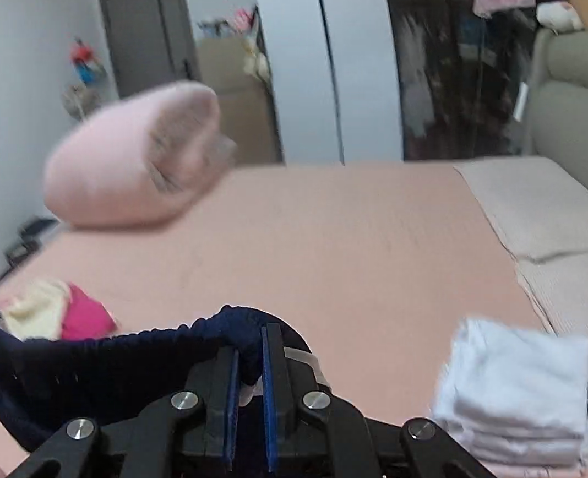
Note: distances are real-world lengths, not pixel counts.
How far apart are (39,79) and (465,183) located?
2869 millimetres

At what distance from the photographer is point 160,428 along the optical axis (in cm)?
6.2

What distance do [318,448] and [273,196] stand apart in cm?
101.0

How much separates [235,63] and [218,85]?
193mm

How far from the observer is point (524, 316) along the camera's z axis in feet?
1.695

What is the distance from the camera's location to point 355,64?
1.820 m

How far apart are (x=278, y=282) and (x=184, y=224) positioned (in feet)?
1.325

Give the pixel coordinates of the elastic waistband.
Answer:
(123, 347)

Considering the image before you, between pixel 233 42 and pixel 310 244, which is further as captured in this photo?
pixel 233 42

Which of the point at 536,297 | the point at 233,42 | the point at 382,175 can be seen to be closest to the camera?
the point at 536,297

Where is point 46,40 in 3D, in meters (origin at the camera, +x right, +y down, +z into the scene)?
(-1.935, -1.637, 1.834)

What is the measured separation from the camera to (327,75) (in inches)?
74.21

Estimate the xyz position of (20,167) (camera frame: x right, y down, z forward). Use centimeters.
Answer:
(-197.1, -53.9, 183.4)

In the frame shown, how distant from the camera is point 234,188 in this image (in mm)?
1138

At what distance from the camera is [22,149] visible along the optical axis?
6.028 feet

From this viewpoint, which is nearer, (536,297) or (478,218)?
(536,297)

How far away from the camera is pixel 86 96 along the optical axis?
2330mm

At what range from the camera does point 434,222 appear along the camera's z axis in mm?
837
